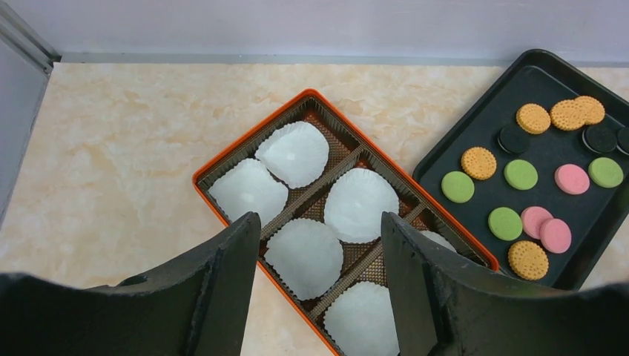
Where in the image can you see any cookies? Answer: (521, 174)
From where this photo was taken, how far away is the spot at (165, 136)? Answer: 18.0 inches
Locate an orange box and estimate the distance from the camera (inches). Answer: (253, 135), 16.0 inches
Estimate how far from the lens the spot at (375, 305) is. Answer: 15.0 inches
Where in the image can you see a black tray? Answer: (483, 111)
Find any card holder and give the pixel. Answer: no card holder in view
